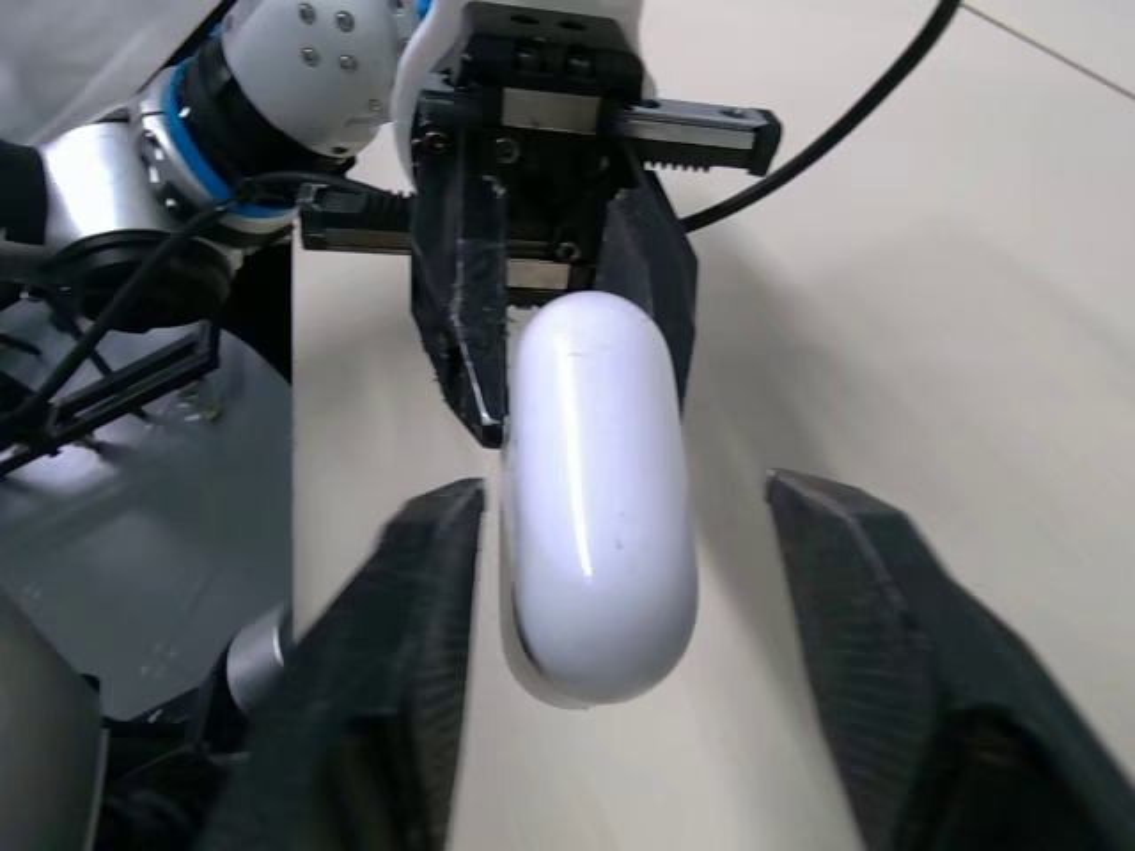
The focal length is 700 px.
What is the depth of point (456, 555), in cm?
7.2
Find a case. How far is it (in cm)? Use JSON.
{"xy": [600, 497], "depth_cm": 7.7}
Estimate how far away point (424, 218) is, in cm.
12.8
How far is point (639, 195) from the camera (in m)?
0.13
